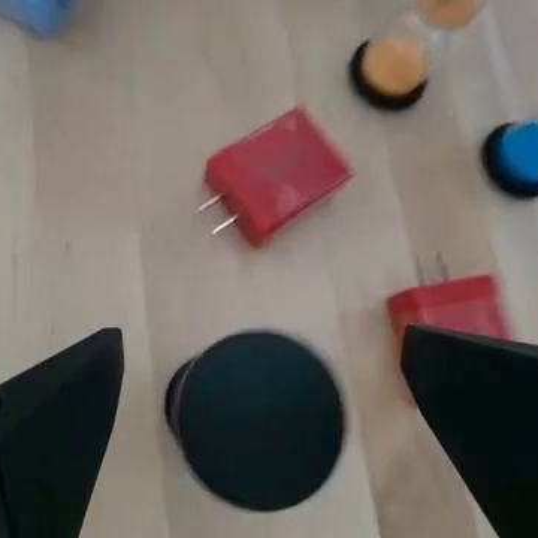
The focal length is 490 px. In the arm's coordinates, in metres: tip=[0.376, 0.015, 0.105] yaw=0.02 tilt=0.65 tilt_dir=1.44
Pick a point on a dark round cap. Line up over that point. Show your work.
Dark round cap: at (257, 420)
Going straight down, the gripper lands at: (252, 361)
Offset right in the picture ≈ 0.002 m
Offset up in the picture ≈ -0.016 m
Picture right, in the arm's axes = (cos(yaw), sin(yaw)) = (cos(0.02), sin(0.02)) = (1.000, 0.020)
Picture up, in the arm's axes = (-sin(yaw), cos(yaw)) = (-0.020, 1.000)
Move = offset right × picture right + offset up × picture up = 0.002 × (1.000, 0.020) + (-0.016) × (-0.020, 1.000) = (0.002, -0.016) m
Goal = tip + move = (0.376, 0.015) + (0.002, -0.016) = (0.378, -0.001) m
Distance to move = √(0.002² + (-0.016)²) = 0.016 m
Lined up before moving (within 0.02 m)? 0.016 < 0.02, so yes
